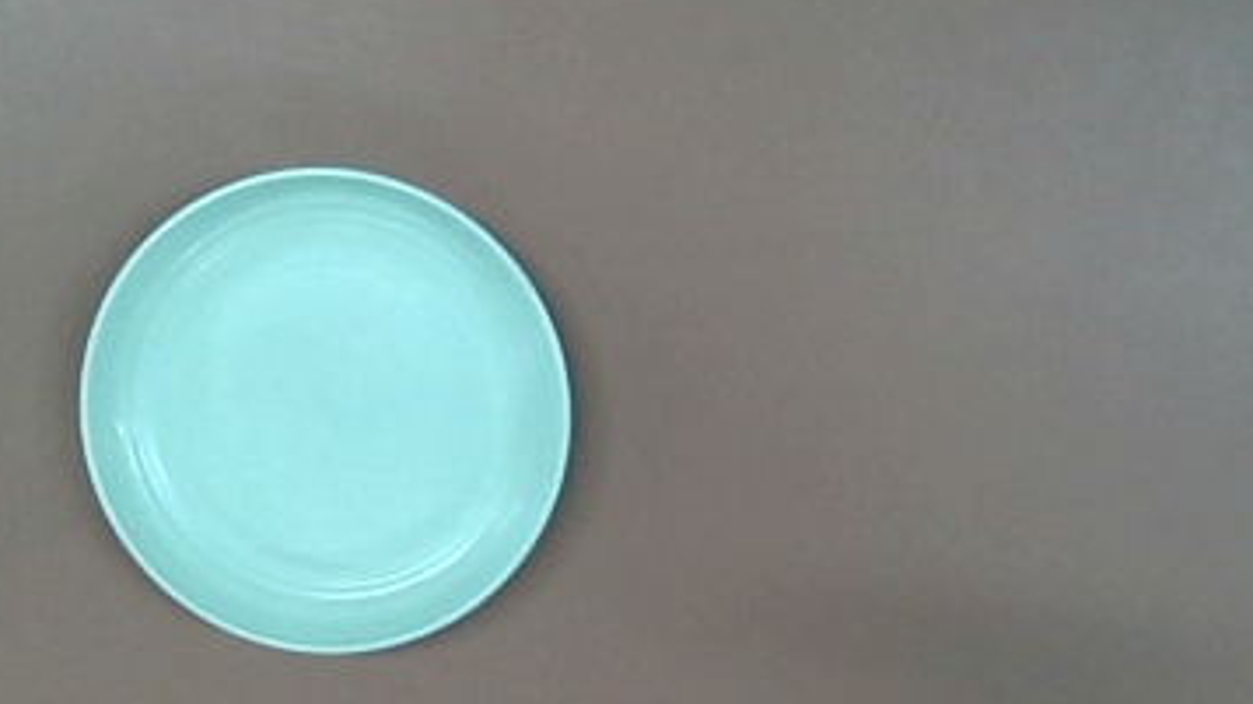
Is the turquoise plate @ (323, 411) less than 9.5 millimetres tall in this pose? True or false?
False.

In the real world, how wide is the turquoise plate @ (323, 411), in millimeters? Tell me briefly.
The turquoise plate @ (323, 411) has a width of 198 millimetres.

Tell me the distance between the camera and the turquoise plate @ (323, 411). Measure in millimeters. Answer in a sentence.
The camera is separated from the turquoise plate @ (323, 411) by 569 millimetres.

